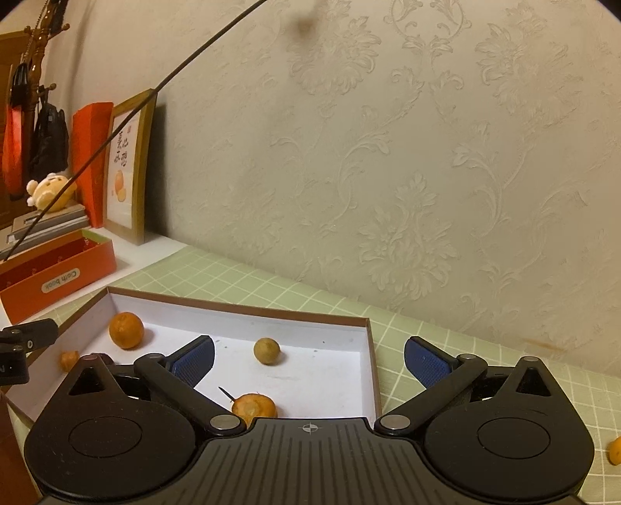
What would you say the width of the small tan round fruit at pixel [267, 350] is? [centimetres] 2.8 cm
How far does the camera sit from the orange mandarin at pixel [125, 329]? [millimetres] 265 mm
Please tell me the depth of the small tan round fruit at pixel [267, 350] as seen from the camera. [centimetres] 27.5 cm
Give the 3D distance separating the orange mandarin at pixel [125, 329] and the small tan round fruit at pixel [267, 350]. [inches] 6.3 in
